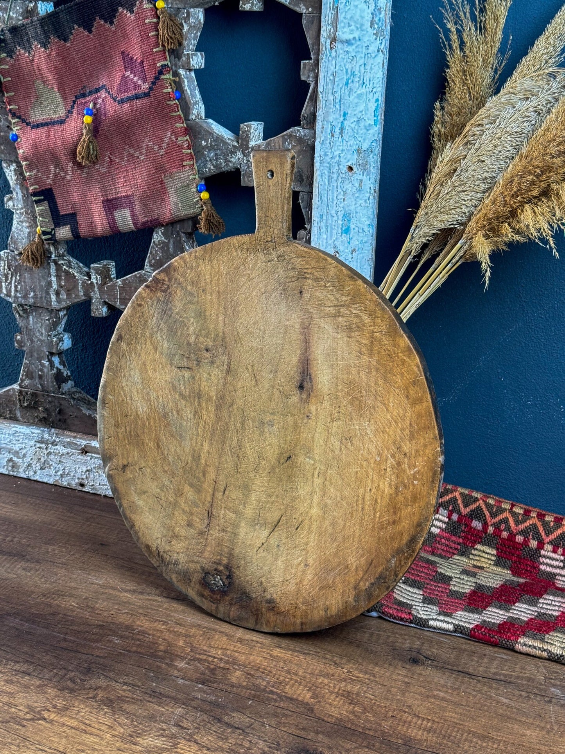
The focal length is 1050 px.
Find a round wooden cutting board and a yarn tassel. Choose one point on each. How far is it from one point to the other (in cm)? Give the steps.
Round wooden cutting board: pixel (272, 426), depth ≈ 104.0 cm
Yarn tassel: pixel (87, 146), depth ≈ 125.1 cm
Gap in the image plane ≈ 39.1 cm
Depth gap = 125.1 − 104.0 = 21.1 cm
Straight-line distance = √(gap in the image plane² + depth gap²) = √(39.1² + 21.1²) = 44.4 cm
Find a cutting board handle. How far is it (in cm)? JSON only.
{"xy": [273, 191], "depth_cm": 100.1}
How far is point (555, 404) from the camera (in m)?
1.314
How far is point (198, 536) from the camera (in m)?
1.091
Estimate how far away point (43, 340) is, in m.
1.402
